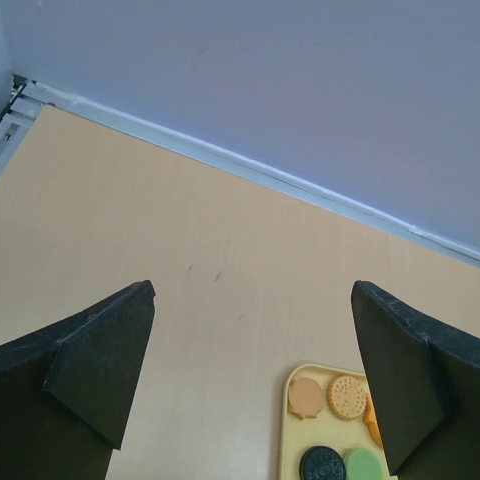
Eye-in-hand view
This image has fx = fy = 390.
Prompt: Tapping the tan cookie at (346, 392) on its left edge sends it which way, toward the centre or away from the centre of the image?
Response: Away from the centre

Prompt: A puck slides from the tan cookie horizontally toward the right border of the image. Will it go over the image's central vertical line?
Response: No

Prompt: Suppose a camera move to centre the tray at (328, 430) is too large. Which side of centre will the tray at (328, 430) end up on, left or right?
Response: Left

